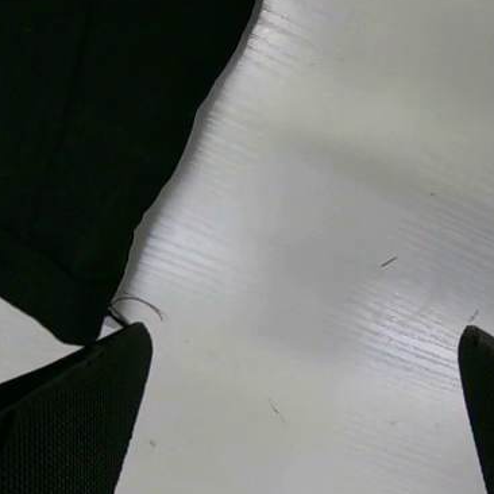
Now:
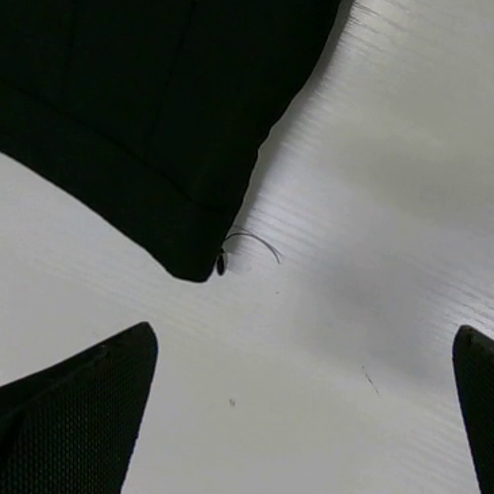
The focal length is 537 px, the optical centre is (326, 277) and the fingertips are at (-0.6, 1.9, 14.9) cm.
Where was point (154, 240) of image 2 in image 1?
[40, 310]
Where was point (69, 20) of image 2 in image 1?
out of view
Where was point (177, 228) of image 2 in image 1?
[63, 299]
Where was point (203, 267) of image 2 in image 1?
[90, 332]
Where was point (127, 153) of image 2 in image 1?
[11, 233]
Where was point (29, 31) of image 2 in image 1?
out of view
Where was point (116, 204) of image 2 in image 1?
[2, 278]
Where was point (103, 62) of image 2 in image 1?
out of view
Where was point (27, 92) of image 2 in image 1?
out of view
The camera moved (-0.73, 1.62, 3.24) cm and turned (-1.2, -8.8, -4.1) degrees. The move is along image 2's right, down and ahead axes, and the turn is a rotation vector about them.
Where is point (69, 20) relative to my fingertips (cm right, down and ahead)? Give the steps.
Same point in image 1: out of view, so can't triangulate
Depth by eye ≈ 19.5 cm
Right of the camera ≈ -9.5 cm
Down from the camera ≈ -9.6 cm
Offset = (right, down, depth) - fingertips = (-9.5, -9.6, 19.5) - (-0.6, 1.9, 14.9) = (-8.9, -11.5, 4.6) cm
Between the fingers? no
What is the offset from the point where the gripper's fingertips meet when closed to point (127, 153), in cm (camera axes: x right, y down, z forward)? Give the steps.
Same point in image 1: (11, 233)
Lens distortion: small
Without the rotation = (11, 233) rotated by (1.2, 8.8, 4.1) degrees = (117, 207)
Disparity in y = 207 - 153 = 54 px
Pixels from centre = 207 - 277 = -70 px
Depth = (focal length * move down - pixels from centre * move ahead) / disparity = (537 * 1.62 - (-70) * 3.24) / 54 = (869.94 - (-226.8)) / 54 = 1096.74 / 54 = 20.3 cm
Right of the camera ≈ -7.7 cm
Down from the camera ≈ -4.8 cm
Offset = (right, down, depth) - fingertips = (-7.7, -4.8, 20.3) - (-0.6, 1.9, 14.9) = (-7.1, -6.7, 5.4) cm
Between the fingers? no
